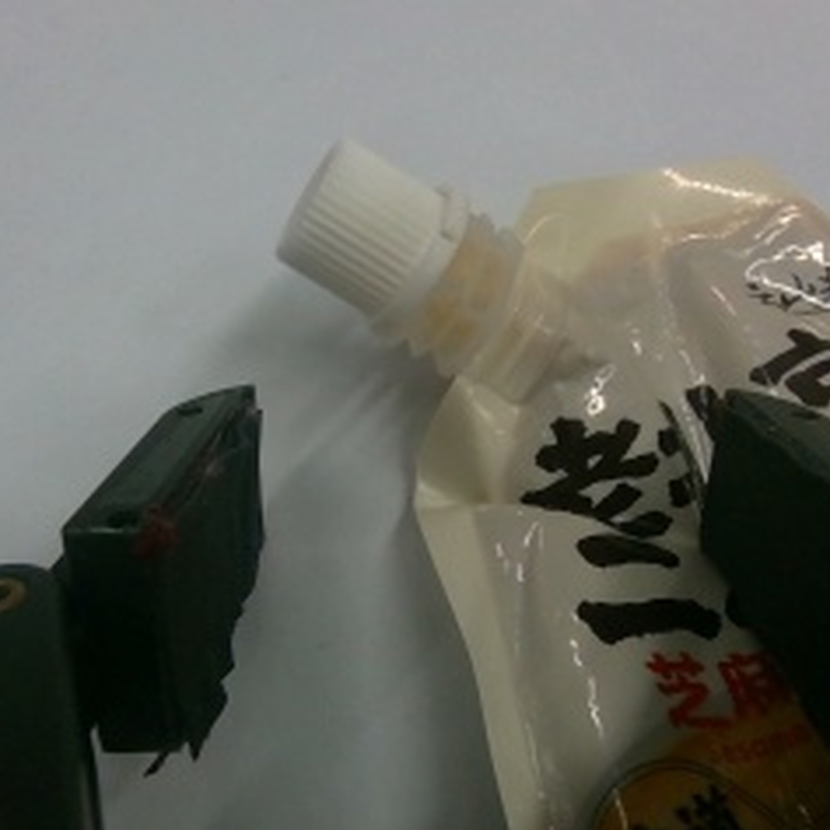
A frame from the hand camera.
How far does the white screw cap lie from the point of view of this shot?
90 millimetres

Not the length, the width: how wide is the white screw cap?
19 millimetres

